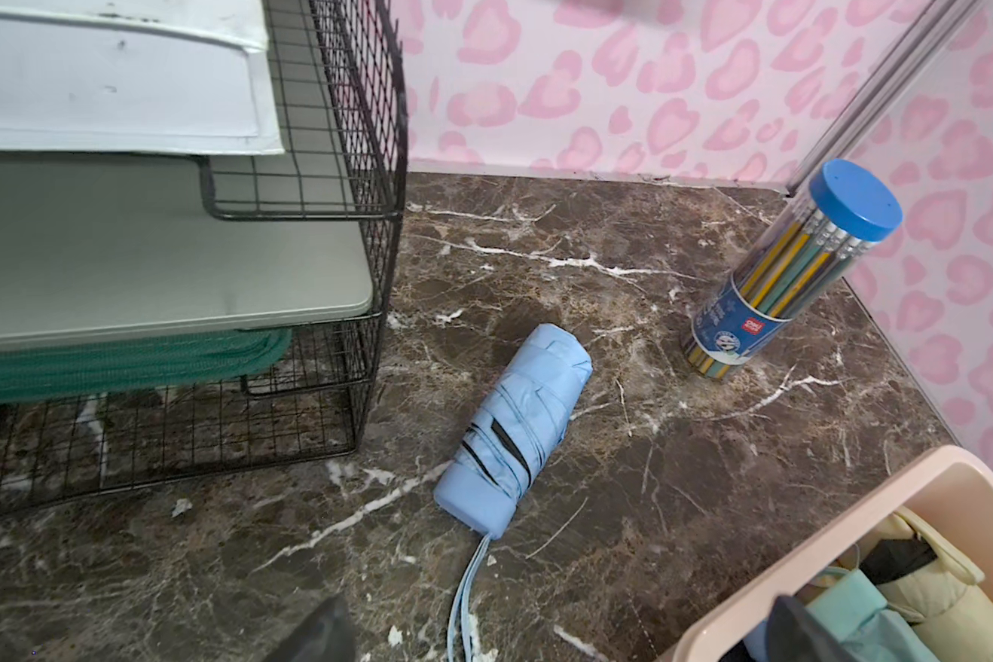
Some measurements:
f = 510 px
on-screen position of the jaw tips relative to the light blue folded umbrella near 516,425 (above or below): Below.
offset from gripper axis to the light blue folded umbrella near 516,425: Left by 1.2 in / down by 5.1 in.
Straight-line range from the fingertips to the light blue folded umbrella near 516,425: 10.7 in.
